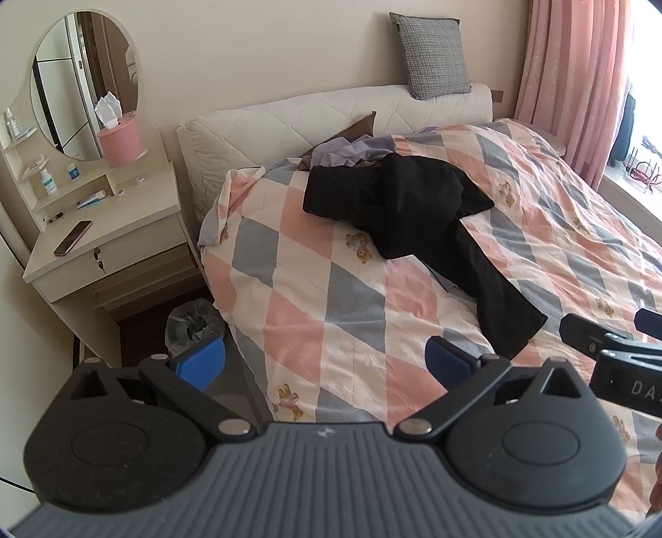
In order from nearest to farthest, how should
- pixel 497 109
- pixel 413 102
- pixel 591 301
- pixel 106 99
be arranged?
pixel 591 301
pixel 106 99
pixel 413 102
pixel 497 109

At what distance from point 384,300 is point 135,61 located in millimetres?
1072

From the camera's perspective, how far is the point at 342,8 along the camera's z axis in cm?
90.2

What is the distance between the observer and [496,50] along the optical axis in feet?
4.465

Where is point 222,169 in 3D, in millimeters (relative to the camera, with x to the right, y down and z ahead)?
(-346, -323, 940)

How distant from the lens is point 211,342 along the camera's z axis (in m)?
0.119

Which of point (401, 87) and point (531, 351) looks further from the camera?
point (401, 87)

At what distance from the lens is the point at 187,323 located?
1.167 meters

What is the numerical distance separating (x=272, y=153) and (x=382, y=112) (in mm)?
484

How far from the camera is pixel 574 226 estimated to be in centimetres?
76.1

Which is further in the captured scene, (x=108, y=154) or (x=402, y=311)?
(x=108, y=154)

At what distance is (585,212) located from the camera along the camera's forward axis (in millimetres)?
793

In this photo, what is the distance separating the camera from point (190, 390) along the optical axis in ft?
0.240

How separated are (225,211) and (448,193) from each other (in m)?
0.554

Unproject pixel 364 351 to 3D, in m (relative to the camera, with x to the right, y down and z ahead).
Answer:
(0.065, 0.151, 0.537)

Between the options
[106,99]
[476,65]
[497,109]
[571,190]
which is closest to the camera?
[106,99]

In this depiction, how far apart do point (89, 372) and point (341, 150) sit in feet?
2.672

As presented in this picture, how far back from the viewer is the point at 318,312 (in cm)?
59.2

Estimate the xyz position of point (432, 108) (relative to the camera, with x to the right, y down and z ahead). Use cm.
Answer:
(47.4, -71.6, 120.9)

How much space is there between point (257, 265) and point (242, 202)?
0.203 metres

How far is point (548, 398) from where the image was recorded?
0.199 feet

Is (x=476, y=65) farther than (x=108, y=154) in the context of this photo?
Yes
